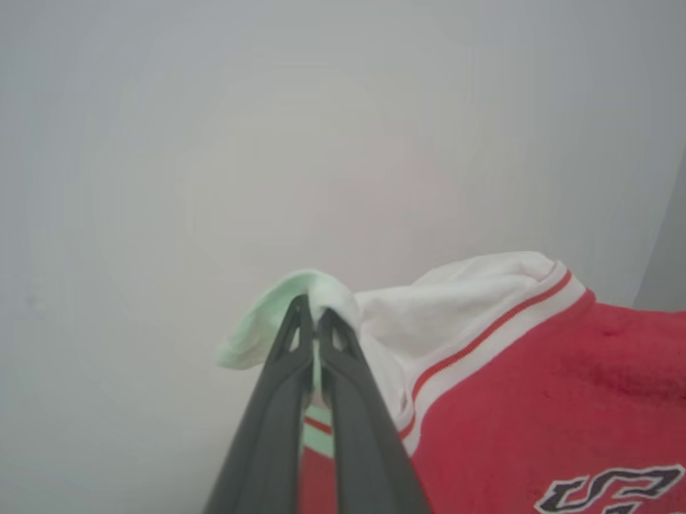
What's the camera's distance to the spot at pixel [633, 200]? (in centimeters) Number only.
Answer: 46.5
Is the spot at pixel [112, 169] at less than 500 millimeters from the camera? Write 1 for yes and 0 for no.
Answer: 1
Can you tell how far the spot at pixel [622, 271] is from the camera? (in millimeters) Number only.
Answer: 471
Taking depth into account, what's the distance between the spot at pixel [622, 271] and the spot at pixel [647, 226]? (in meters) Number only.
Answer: 0.067
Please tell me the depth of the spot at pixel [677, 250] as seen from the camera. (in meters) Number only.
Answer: 0.472
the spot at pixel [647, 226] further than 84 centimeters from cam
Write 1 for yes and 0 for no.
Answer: 0
